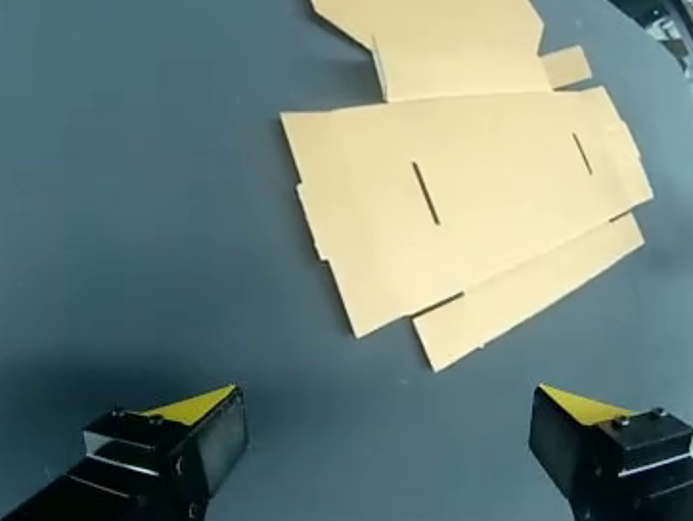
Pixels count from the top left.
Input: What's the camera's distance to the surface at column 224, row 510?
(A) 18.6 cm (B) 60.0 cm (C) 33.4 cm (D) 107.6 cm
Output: A
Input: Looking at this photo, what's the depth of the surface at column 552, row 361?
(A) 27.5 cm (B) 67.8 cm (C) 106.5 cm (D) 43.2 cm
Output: A
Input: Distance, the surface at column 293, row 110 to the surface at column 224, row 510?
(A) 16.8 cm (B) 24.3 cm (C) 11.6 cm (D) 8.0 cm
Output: B
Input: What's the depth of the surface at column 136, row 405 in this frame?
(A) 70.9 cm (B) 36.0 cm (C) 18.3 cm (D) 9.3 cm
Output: C
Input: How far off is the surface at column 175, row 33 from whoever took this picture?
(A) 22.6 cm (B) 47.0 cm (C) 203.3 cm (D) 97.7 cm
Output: A
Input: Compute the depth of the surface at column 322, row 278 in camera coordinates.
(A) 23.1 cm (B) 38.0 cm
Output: A
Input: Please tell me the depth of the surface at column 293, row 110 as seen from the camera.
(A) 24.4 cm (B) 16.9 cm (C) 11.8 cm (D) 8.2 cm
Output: A
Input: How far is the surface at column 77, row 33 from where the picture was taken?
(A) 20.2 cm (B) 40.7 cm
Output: A
